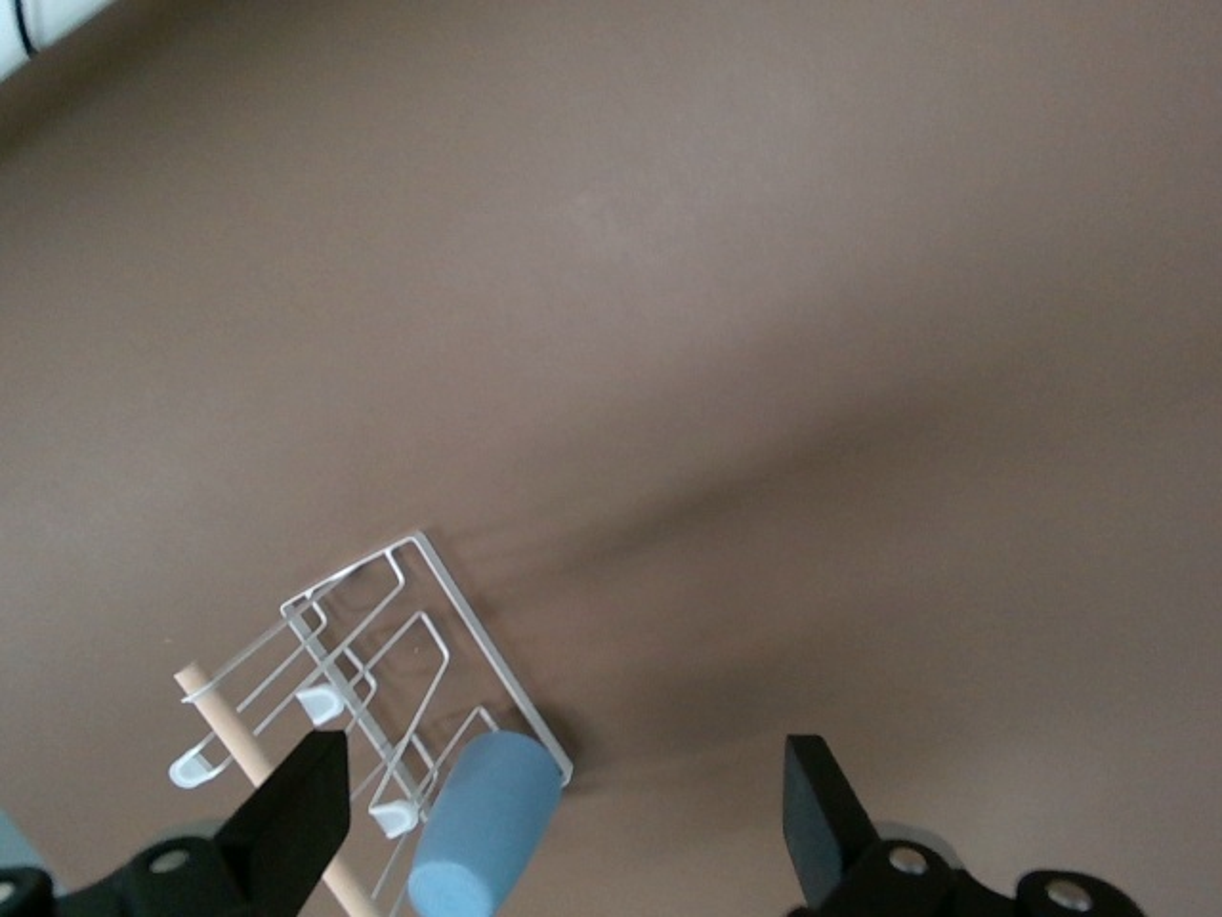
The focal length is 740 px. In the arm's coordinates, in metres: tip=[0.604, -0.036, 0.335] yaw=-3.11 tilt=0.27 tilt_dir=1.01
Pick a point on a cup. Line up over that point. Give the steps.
Cup: pixel (484, 826)
Going straight down, the gripper lands at: (679, 403)
Offset right in the picture ≈ -0.105 m
Offset up in the picture ≈ -0.226 m
Picture right, in the arm's axes = (cos(yaw), sin(yaw)) = (cos(-3.11), sin(-3.11)) = (-1.000, -0.032)
Picture up, in the arm's axes = (-sin(yaw), cos(yaw)) = (0.032, -1.000)
Move = offset right · picture right + offset up · picture up = -0.105 · (-1.000, -0.032) + (-0.226) · (0.032, -1.000) = (0.098, 0.229) m
New position = tip + move = (0.604, -0.036) + (0.098, 0.229) = (0.702, 0.193) m
Length of the move = √(0.098² + 0.229²) = 0.249 m
Lined up already (within 0.02 m)? 0.249 ≥ 0.02, so no
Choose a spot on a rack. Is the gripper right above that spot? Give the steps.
Rack: pixel (430, 661)
Going straight down, the gripper lands at: (679, 403)
Offset right in the picture ≈ -0.187 m
Offset up in the picture ≈ -0.200 m
Picture right, in the arm's axes = (cos(yaw), sin(yaw)) = (cos(-3.11), sin(-3.11)) = (-1.000, -0.032)
Picture up, in the arm's axes = (-sin(yaw), cos(yaw)) = (0.032, -1.000)
Move = offset right · picture right + offset up · picture up = -0.187 · (-1.000, -0.032) + (-0.200) · (0.032, -1.000) = (0.181, 0.206) m
New position = tip + move = (0.604, -0.036) + (0.181, 0.206) = (0.785, 0.170) m
Length of the move = √(0.181² + 0.206²) = 0.274 m
Lined up (within 0.02 m)? 0.274 ≥ 0.02, so no
